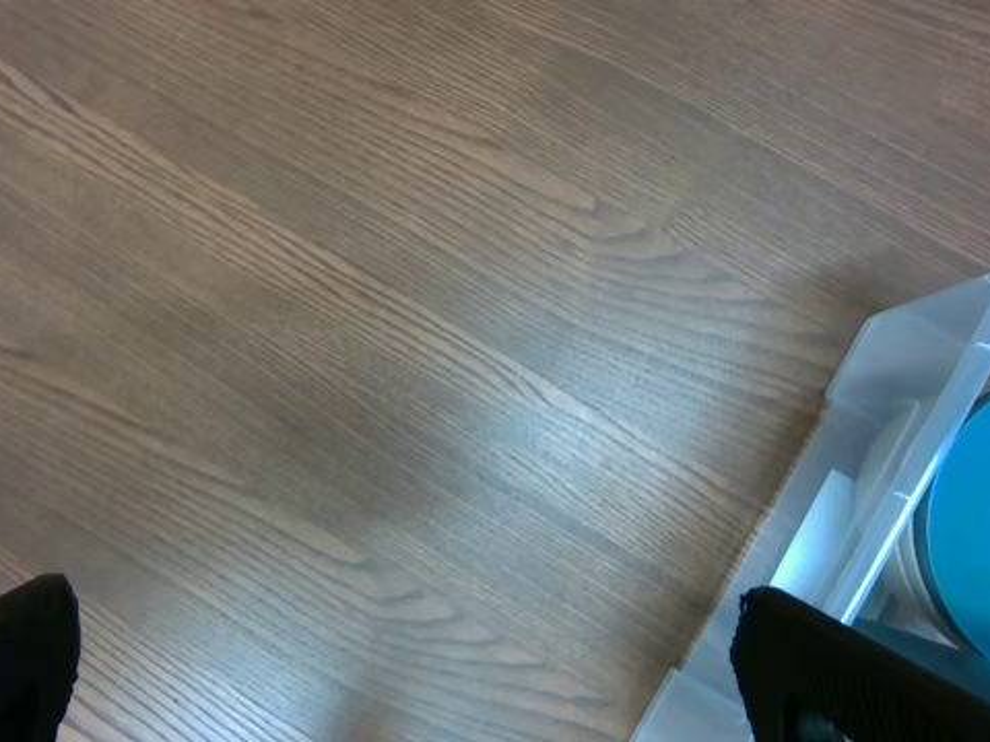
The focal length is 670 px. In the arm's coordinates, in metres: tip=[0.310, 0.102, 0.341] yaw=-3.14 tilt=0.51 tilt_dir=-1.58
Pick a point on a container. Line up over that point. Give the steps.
Container: pixel (980, 330)
Going straight down, the gripper lands at: (408, 454)
Offset right in the picture ≈ 0.271 m
Offset up in the picture ≈ 0.069 m
Picture right, in the arm's axes = (cos(yaw), sin(yaw)) = (cos(-3.14), sin(-3.14)) = (-1.000, -0.002)
Picture up, in the arm's axes = (-sin(yaw), cos(yaw)) = (0.002, -1.000)
Move = offset right * picture right + offset up * picture up = 0.271 * (-1.000, -0.002) + 0.069 * (0.002, -1.000) = (-0.271, -0.070) m
Target = tip + move = (0.310, 0.102) + (-0.271, -0.070) = (0.039, 0.032) m
Length of the move = sqrt((-0.271)^2 + (-0.070)^2) = 0.280 m
Lined up to begin with (within 0.02 m)? 0.280 >= 0.02, so no
